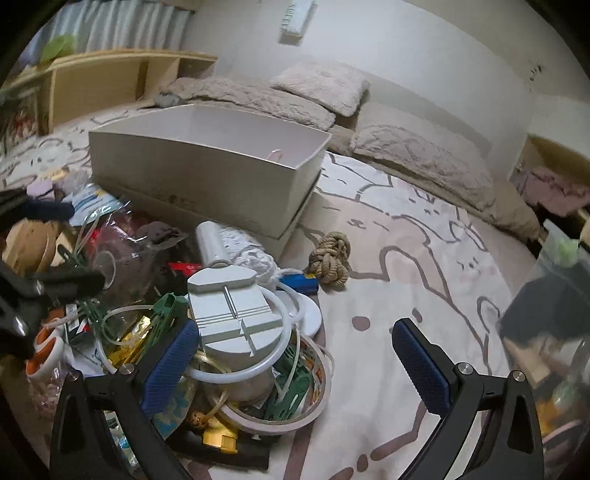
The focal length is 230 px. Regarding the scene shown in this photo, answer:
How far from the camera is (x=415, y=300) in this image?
0.877ft

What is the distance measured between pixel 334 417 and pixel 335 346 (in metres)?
0.068

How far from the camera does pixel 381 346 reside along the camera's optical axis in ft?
0.655

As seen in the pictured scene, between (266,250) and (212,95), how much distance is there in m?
0.890

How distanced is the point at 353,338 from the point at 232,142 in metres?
0.419

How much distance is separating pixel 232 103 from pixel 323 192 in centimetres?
63.7

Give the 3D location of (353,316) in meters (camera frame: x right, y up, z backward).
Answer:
(0.058, -0.065, -0.225)

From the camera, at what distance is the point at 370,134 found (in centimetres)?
75.1

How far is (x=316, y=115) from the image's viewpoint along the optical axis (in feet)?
2.534

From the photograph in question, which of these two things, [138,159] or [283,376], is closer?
[283,376]

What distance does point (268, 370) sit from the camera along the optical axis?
0.382 feet

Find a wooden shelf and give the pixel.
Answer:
[96, 81]

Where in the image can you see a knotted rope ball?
(330, 259)

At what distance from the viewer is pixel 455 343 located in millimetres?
218

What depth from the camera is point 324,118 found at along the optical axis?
2.577 ft

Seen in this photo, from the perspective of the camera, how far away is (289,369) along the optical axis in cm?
13.5

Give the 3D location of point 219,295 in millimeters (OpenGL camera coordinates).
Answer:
(-46, -24, -128)

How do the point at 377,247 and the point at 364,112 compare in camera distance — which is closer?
the point at 377,247
